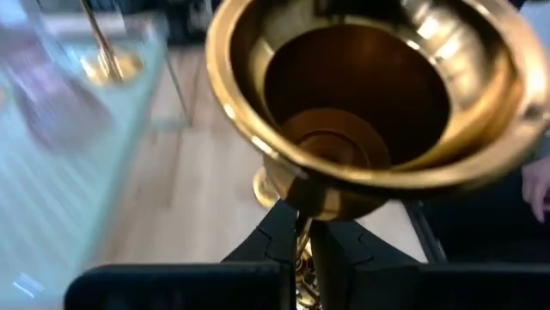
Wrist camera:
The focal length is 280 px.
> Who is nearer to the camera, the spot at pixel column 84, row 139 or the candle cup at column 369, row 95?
candle cup at column 369, row 95
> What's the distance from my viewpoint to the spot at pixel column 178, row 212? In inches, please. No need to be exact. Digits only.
14
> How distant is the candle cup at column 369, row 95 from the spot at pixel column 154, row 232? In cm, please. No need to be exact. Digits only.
33
